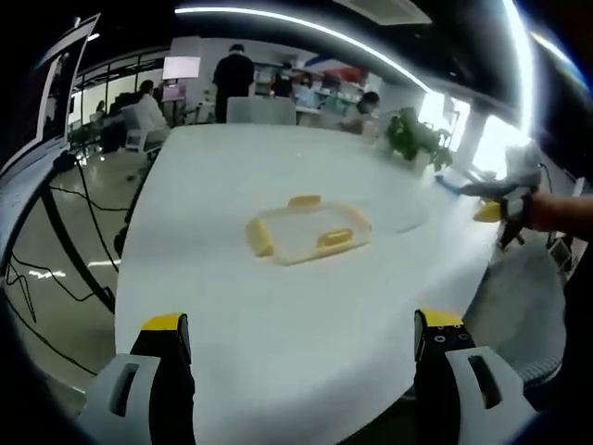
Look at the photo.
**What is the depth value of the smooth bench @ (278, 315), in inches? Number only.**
7.5

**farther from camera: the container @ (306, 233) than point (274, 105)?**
no

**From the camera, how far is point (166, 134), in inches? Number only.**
64.3

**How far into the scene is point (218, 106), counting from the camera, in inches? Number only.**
77.9

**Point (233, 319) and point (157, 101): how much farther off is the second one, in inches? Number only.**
68.4

